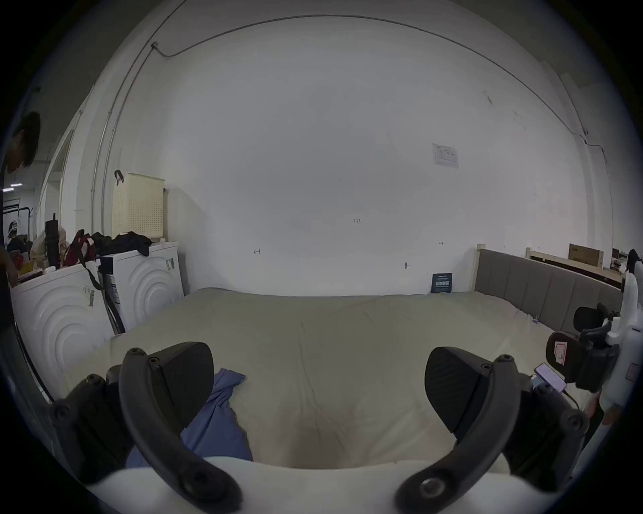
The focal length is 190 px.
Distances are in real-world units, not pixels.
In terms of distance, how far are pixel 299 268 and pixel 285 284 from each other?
0.143 metres

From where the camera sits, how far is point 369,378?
465 millimetres

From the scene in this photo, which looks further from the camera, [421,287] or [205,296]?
[421,287]

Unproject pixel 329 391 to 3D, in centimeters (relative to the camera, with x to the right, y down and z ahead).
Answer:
(2.0, 35.4, 42.5)

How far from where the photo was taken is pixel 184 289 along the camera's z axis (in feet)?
4.140

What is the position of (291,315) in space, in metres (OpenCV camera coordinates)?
(-0.148, 0.277, 0.878)

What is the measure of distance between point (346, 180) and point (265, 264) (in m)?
0.739

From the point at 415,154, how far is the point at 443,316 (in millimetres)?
1018

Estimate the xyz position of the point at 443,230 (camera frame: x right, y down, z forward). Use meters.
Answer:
(0.840, -0.192, 1.129)

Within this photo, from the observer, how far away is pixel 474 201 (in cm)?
108.0

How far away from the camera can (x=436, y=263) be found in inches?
45.97

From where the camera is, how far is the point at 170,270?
1.002 m

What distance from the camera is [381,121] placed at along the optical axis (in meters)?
1.023

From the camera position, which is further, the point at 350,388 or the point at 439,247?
the point at 439,247

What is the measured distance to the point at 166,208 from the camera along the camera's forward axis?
1152 mm

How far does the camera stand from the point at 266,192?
1127mm

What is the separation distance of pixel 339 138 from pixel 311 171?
0.291 m

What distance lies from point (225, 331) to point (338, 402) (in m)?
0.531

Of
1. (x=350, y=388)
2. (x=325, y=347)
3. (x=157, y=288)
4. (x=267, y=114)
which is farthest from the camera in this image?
(x=267, y=114)

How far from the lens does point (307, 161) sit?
1089 millimetres

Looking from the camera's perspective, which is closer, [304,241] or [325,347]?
[325,347]

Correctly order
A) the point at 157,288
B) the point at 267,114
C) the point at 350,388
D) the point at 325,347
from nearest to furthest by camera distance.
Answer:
the point at 350,388, the point at 325,347, the point at 157,288, the point at 267,114

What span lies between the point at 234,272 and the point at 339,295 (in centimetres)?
73.3
